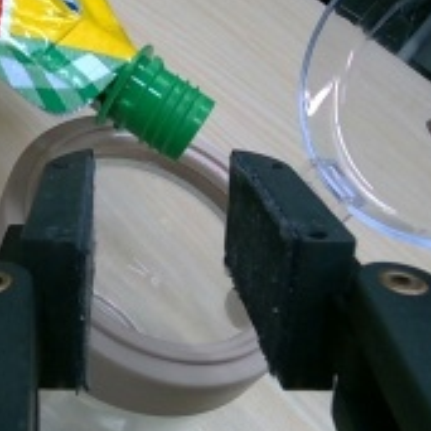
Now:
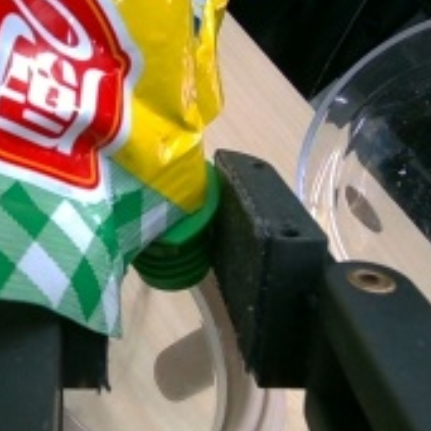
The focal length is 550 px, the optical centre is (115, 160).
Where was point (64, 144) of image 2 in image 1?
moved
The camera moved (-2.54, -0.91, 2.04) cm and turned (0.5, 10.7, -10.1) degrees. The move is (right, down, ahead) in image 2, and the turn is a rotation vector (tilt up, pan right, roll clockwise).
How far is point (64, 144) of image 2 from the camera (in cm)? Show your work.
In image 1: it moved, so can't triangulate
Depth by eye: about 6.9 cm
